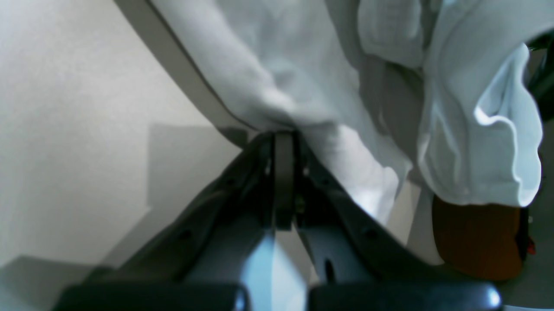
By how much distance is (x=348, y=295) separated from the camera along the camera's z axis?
0.124ft

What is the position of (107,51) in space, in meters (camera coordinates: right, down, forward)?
(-0.059, -0.036, 0.079)

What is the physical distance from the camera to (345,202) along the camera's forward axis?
0.241 ft

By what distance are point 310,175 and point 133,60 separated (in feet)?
0.252

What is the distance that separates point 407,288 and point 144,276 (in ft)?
0.168

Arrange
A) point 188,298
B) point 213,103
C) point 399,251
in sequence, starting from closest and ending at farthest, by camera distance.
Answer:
point 188,298 → point 399,251 → point 213,103

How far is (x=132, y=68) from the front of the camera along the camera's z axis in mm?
84

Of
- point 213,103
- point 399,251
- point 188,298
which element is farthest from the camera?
point 213,103

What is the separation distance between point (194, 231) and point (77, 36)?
2.87 inches

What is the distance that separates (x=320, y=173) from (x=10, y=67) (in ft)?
0.328

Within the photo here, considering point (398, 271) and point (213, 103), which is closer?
point (398, 271)

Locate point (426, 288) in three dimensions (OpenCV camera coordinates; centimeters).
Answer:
(2.4, 2.2, 3.8)

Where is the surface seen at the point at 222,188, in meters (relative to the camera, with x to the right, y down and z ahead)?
(-0.019, 0.010, 0.077)

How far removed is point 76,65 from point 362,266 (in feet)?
0.339

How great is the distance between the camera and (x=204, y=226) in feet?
0.207

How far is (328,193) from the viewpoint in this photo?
0.254 feet

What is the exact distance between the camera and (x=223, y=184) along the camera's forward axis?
79 mm

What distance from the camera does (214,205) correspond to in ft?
0.229

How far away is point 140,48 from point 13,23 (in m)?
0.032

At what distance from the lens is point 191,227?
0.062 meters

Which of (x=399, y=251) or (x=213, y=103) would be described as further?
(x=213, y=103)

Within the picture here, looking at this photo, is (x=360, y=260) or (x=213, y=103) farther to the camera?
(x=213, y=103)

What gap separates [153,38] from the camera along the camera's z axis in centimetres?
8.8
